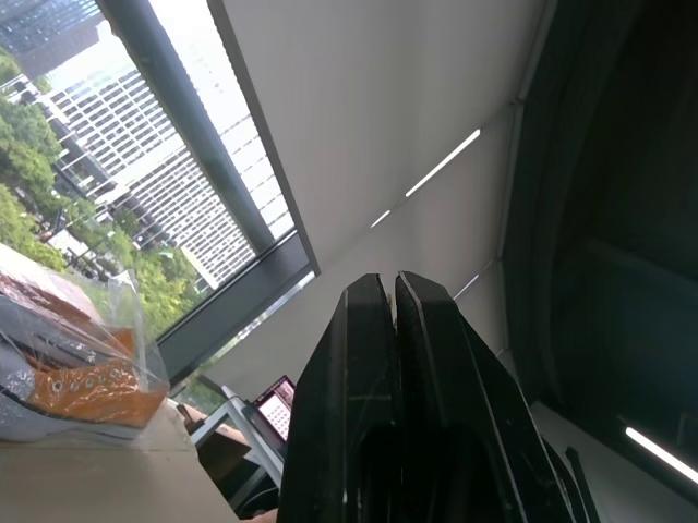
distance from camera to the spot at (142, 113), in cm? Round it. About 126 centimetres
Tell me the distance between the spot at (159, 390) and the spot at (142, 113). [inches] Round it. About 40 inches
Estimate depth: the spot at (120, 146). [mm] About 1268 millimetres
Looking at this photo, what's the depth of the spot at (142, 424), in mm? About 480 millimetres
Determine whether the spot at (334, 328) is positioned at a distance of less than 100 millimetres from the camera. Yes
